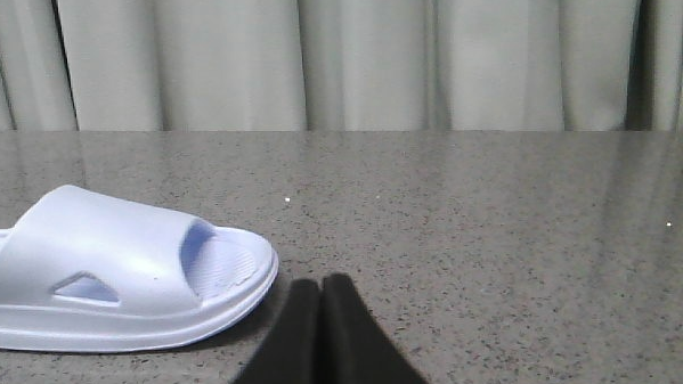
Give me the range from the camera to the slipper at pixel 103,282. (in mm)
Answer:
About 263 mm from the camera.
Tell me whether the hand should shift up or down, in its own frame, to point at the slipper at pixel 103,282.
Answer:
The gripper should go down.
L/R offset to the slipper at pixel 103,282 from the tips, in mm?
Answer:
Best guess: 101 mm to the left.
